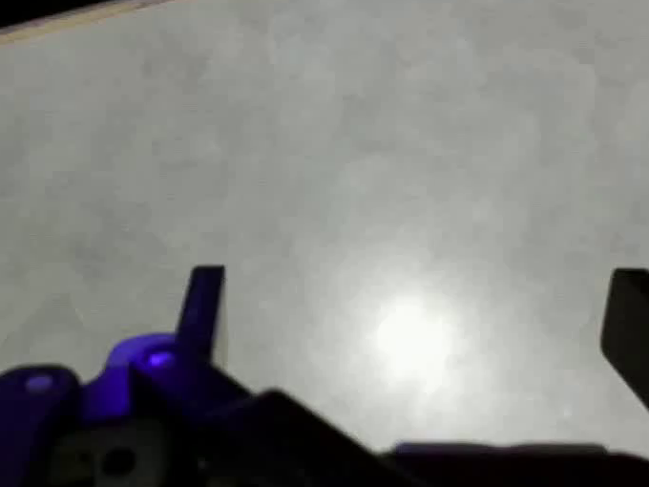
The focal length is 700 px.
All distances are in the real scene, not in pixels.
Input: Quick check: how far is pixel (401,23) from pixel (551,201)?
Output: 7.2 inches
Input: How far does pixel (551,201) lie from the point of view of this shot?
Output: 22.0 inches
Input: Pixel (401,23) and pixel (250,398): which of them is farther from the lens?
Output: pixel (401,23)
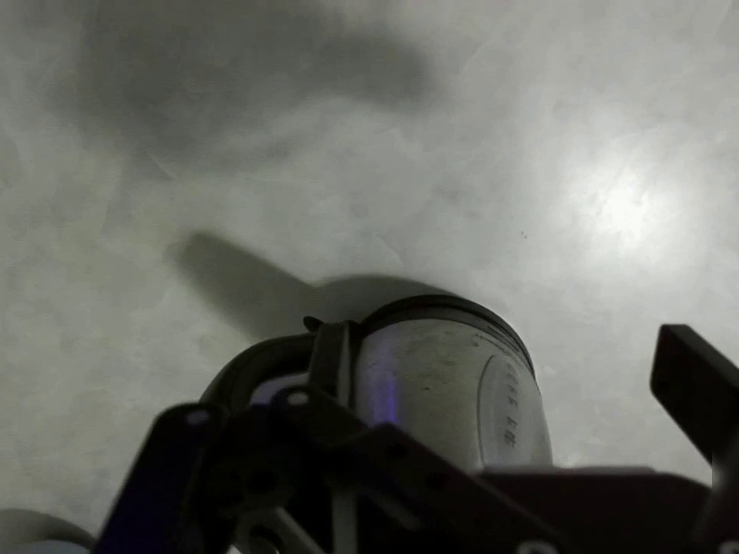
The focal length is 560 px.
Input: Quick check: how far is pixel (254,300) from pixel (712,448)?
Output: 14.9 inches
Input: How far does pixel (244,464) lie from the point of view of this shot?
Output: 4.4 inches
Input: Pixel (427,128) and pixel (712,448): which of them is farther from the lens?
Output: pixel (427,128)
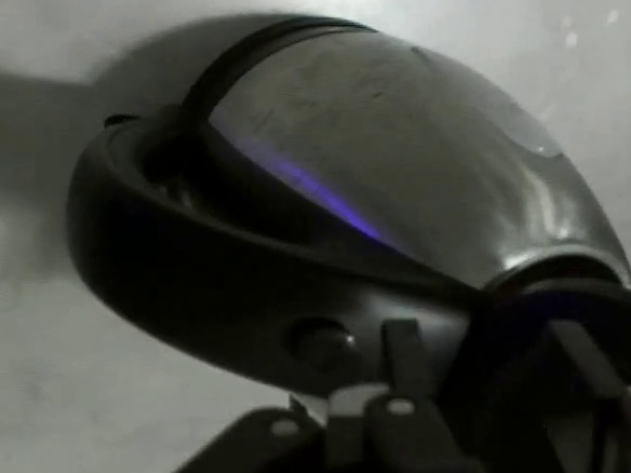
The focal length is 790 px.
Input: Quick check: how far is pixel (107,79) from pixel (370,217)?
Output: 7.6 inches
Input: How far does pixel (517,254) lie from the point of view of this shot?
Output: 9.3 inches
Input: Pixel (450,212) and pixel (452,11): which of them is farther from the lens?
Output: pixel (452,11)
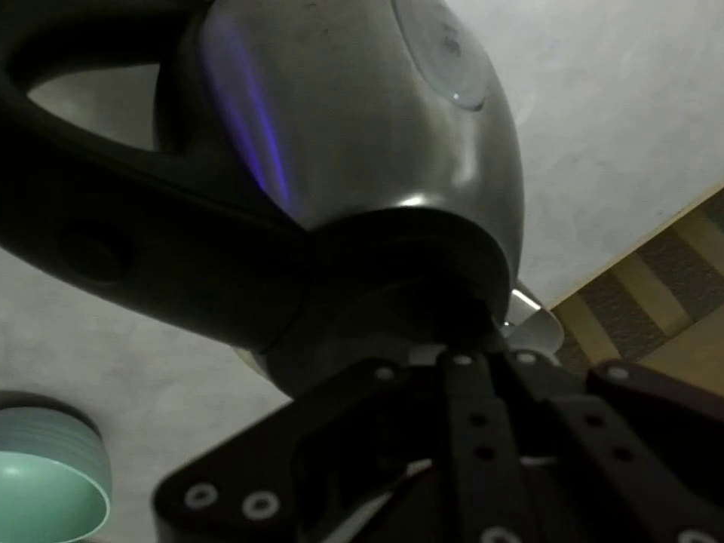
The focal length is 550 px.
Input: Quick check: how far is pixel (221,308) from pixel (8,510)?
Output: 19.9 inches
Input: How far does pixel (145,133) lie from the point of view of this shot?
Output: 13.9 inches
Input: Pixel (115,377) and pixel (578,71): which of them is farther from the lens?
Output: pixel (115,377)
